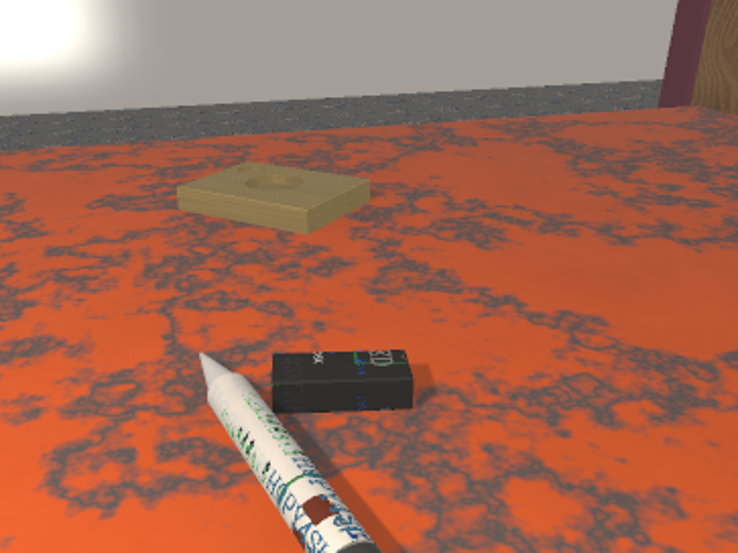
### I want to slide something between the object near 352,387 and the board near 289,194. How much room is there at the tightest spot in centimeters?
Approximately 17.3 centimeters.

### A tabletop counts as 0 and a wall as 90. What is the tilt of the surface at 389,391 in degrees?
Approximately 89°.

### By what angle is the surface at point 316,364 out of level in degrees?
Approximately 0°.

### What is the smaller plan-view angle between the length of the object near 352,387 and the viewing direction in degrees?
Approximately 84°.

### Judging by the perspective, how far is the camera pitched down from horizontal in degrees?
Approximately 23°.

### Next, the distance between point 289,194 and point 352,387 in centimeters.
Approximately 23.1 centimeters.

